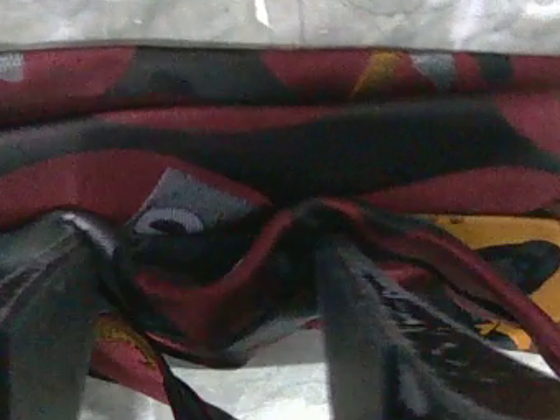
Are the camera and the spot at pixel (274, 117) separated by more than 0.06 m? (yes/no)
Yes.
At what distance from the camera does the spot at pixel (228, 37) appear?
0.126 m.
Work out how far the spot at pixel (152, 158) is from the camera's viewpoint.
0.128 m.
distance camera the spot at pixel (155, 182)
0.131 m.
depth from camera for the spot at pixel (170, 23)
0.125 m.
